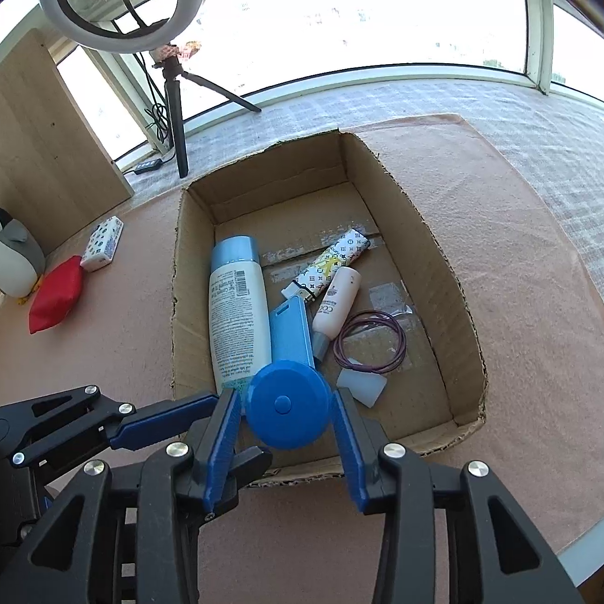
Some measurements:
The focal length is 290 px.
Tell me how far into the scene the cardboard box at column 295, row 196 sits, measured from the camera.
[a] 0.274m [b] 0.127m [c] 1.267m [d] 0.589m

[a] 0.274m

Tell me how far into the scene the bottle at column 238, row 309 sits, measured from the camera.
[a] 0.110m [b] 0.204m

[b] 0.204m

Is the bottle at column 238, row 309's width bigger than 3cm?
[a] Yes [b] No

[a] Yes

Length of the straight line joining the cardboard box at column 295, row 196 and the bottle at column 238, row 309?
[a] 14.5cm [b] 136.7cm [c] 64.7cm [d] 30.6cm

[a] 14.5cm

